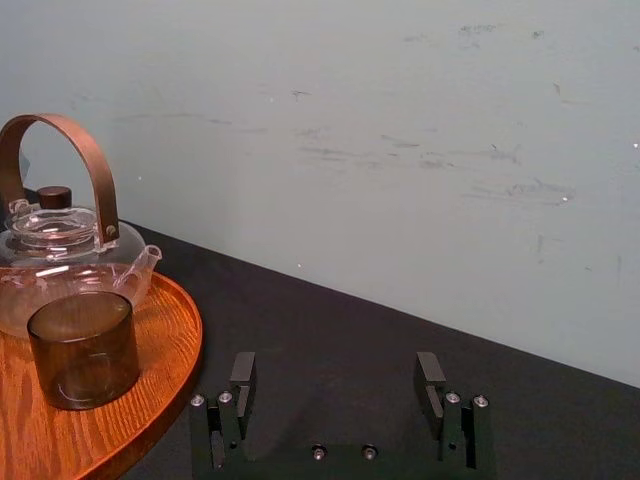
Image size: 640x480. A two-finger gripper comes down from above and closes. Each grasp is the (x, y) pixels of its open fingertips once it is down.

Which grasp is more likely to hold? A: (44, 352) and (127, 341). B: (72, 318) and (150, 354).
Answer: B

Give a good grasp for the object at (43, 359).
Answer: [[13, 363], [150, 333]]

